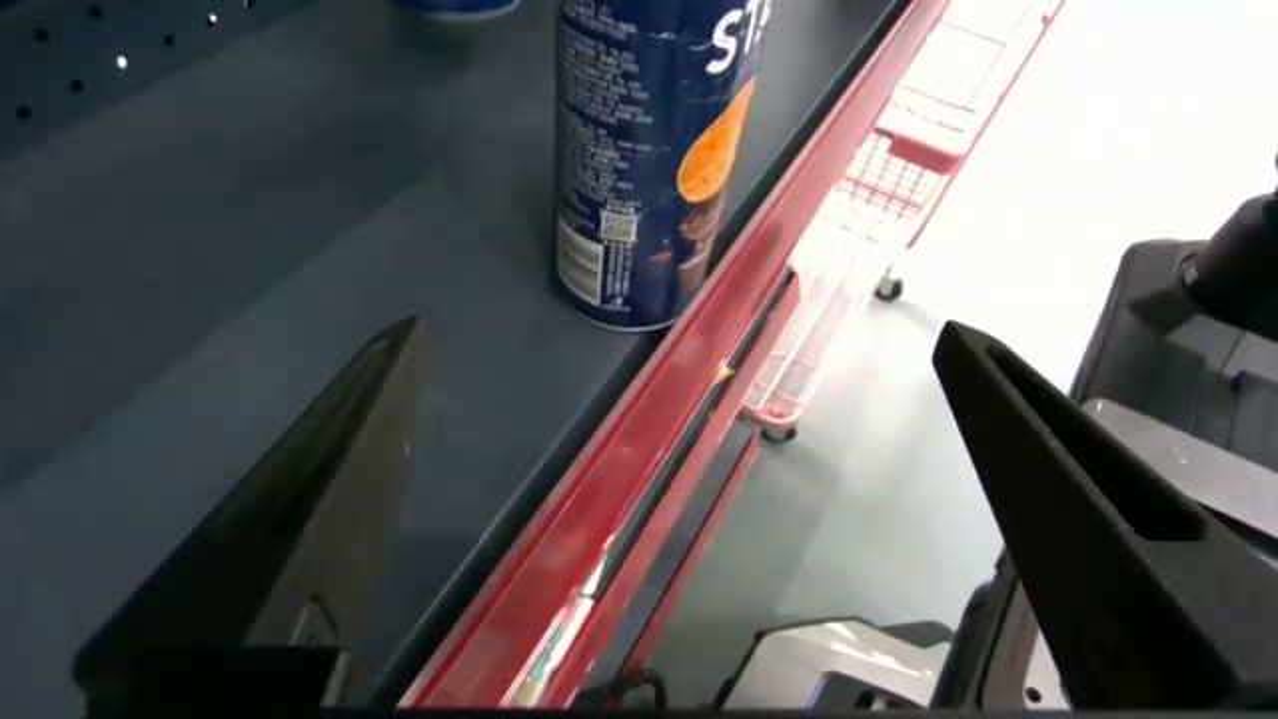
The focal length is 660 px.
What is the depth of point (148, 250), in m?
0.28
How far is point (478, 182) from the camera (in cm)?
31.2
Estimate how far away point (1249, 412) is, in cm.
44.2
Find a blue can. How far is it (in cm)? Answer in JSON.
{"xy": [649, 162], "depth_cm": 20.9}
